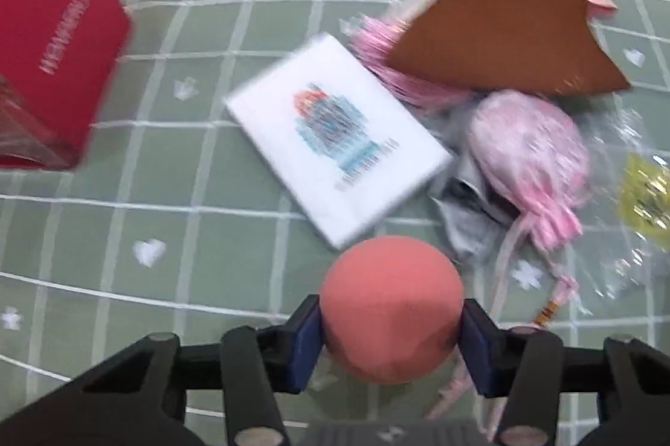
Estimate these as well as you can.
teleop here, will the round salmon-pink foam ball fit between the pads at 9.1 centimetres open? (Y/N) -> Y
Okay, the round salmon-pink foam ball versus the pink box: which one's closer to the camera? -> round salmon-pink foam ball
